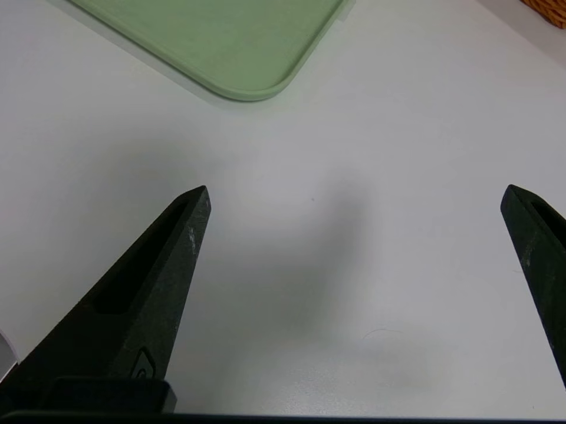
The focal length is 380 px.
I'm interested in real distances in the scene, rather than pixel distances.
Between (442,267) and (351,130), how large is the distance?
4.00 inches

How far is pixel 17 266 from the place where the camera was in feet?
0.577

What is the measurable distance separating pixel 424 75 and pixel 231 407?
243 mm

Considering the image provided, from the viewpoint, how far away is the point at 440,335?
0.695 feet

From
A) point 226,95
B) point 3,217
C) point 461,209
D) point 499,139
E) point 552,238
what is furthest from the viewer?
point 499,139

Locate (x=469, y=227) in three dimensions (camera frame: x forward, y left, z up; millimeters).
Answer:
(238, -122, -10)

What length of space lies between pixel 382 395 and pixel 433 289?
67 mm

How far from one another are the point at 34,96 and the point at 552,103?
0.358 metres

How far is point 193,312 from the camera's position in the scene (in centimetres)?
18.6

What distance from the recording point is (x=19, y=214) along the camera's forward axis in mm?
182

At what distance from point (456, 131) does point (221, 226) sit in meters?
0.176

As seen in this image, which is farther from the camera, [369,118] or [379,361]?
[369,118]

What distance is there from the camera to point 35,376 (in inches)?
2.53

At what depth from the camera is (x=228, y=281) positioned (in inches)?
7.64

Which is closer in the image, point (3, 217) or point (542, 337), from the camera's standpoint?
point (3, 217)

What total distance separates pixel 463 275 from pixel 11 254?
0.235 m

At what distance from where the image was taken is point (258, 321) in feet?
0.629

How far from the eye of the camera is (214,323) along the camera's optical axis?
0.187 metres

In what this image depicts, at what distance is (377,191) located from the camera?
229 mm

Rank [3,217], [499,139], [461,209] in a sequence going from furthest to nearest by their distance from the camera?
[499,139] → [461,209] → [3,217]

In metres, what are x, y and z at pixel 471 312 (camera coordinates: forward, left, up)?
(0.221, -0.114, -0.061)

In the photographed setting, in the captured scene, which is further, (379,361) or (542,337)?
(542,337)

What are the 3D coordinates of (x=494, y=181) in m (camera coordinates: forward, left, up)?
(0.255, -0.149, 0.022)
